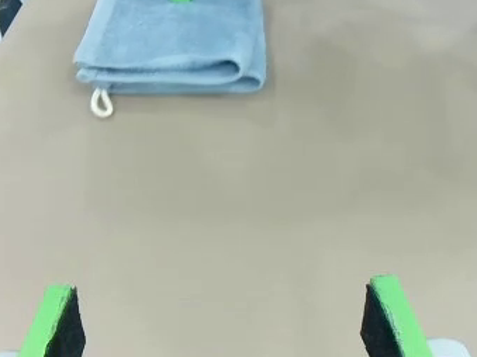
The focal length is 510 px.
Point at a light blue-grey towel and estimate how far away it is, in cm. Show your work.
Location: (147, 45)
Edge pixels: (85, 33), (263, 33)
Size in pixels = 263 − 85 = 178 px
Actual size ≈ 18.9 cm
Depth = focal length × actual size ÷ size in pixels = 510 × 18.9 ÷ 178 = 54.2 cm
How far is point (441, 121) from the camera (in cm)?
48.1
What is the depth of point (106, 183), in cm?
42.5
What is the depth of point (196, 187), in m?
0.426
